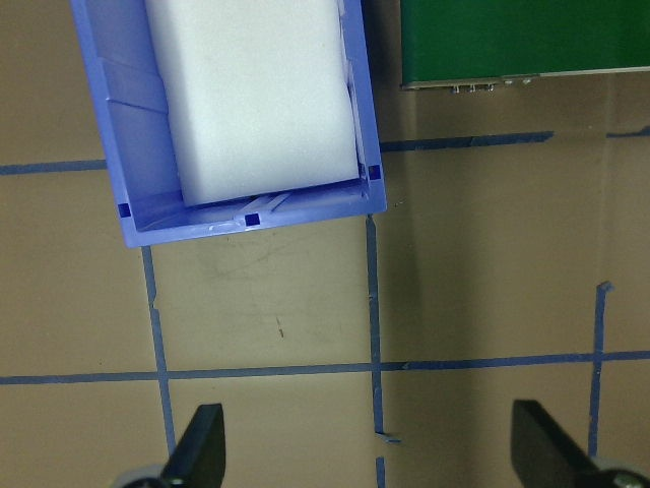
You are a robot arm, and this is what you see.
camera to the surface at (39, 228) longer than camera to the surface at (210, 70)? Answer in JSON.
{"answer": true}
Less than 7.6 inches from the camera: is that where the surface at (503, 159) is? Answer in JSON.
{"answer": false}
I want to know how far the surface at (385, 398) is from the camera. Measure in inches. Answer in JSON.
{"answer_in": 20.8}
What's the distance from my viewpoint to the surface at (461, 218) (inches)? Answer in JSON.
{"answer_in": 19.1}
